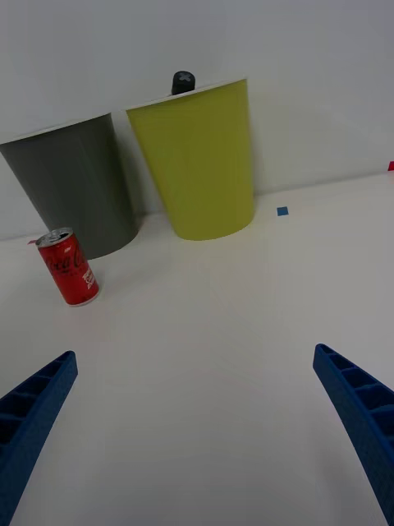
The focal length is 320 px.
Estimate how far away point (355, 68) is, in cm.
54.9
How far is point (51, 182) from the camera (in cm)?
51.4
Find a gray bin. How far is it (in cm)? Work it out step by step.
Location: (76, 186)
Opposite edges: (54, 130), (93, 258)
Size in pixels = sqrt((93 - 54)**2 + (258 - 130)**2) = 134 px
Real size ~ 22.7 cm
Depth = focal length * real size / size in pixels = 320 * 22.7 / 134 = 54.2 cm
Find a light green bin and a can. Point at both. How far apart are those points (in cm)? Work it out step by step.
Light green bin: at (199, 160), depth ~ 48.0 cm
Can: at (69, 267), depth ~ 43.8 cm
Difference across the image ~ 23.9 cm
Depth difference = 48.0 - 43.8 = 4.2 cm
Straight-line distance = sqrt(difference across the image**2 + depth difference**2) = sqrt(23.9**2 + 4.2**2) = 24.3 cm
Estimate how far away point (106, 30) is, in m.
0.545
